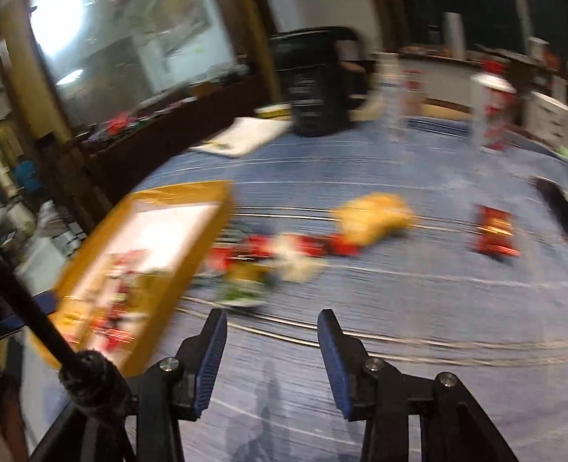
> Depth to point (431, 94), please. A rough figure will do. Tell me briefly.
The depth is 47 inches.
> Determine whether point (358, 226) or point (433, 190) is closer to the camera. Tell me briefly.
Point (358, 226) is closer to the camera.
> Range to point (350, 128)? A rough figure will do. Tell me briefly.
The camera is 21 inches from point (350, 128).
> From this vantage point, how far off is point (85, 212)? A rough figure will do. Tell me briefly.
44 inches from the camera.
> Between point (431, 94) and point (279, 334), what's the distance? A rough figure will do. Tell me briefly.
Roughly 63 inches in a straight line.
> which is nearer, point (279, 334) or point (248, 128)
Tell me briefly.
Closer: point (279, 334)
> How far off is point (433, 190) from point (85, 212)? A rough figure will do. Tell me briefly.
Somewhere around 60 inches.
